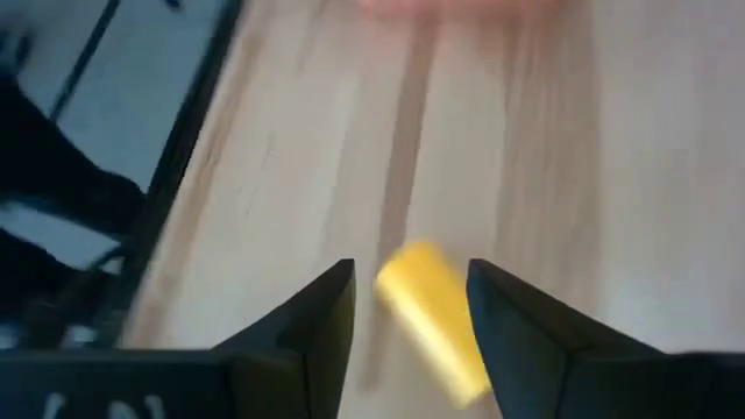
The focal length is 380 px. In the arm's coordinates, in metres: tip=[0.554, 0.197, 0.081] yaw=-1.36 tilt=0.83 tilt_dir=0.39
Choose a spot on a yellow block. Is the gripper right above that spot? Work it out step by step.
Yellow block: pixel (433, 313)
Going straight down, the gripper lands at: (426, 310)
Offset right in the image ≈ 0.003 m
Offset up in the image ≈ -0.002 m
Image right, in the arm's axes = (cos(yaw), sin(yaw)) = (cos(-1.36), sin(-1.36)) = (0.209, -0.978)
Image up, in the arm's axes = (-sin(yaw), cos(yaw)) = (0.978, 0.209)
Move = offset right × image right + offset up × image up = 0.003 × (0.209, -0.978) + (-0.002) × (0.978, 0.209) = (-0.001, -0.003) m
Goal = tip + move = (0.554, 0.197) + (-0.001, -0.003) = (0.553, 0.194) m
Length of the move = √((-0.001)² + (-0.003)²) = 0.003 m
Lined up (within 0.02 m)? 0.003 < 0.02, so yes
